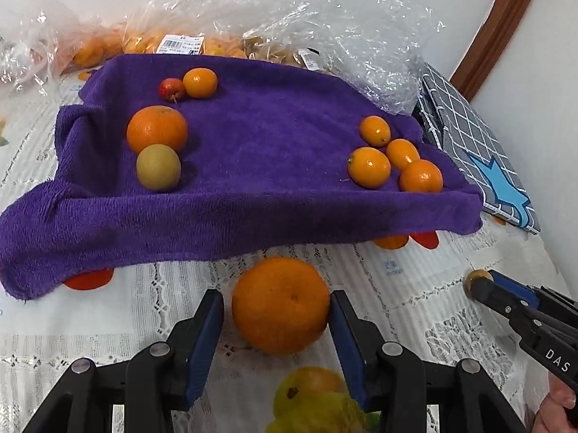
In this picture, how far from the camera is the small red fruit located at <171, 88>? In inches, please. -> Roughly 8.2in
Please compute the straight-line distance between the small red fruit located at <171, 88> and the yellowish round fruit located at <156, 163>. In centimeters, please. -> Roughly 11.6cm
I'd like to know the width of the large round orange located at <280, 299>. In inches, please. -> Roughly 1.6in
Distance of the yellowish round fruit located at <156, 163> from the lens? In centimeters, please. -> Roughly 13.8cm
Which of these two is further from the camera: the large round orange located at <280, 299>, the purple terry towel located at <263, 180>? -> The purple terry towel
